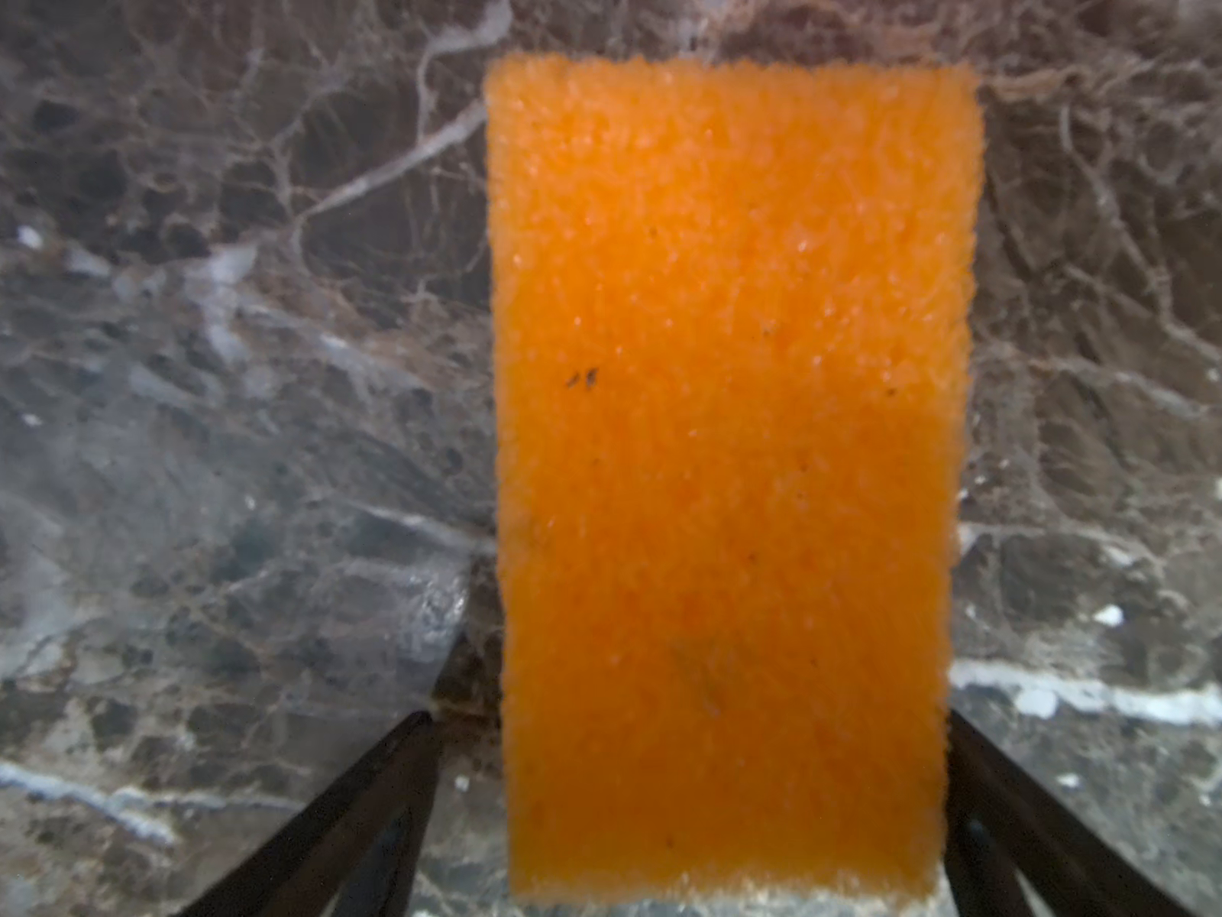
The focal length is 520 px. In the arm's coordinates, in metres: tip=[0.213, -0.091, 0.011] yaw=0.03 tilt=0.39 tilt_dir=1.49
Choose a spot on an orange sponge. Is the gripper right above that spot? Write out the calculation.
Orange sponge: pixel (733, 218)
Spot straight below the gripper: (670, 741)
Gap right in the picture ≈ 0.009 m
Gap up in the picture ≈ 0.082 m
Picture right, in the arm's axes = (cos(yaw), sin(yaw)) = (cos(0.03), sin(0.03)) = (1.000, 0.030)
Picture up, in the arm's axes = (-sin(yaw), cos(yaw)) = (-0.030, 1.000)
Move = gap right * picture right + gap up * picture up = 0.009 * (1.000, 0.030) + 0.082 * (-0.030, 1.000) = (0.007, 0.082) m
Goal = tip + move = (0.213, -0.091) + (0.007, 0.082) = (0.220, -0.009) m
Length of the move = sqrt(0.007^2 + 0.082^2) = 0.082 m
Lined up (within 0.02 m)? 0.082 >= 0.02, so no
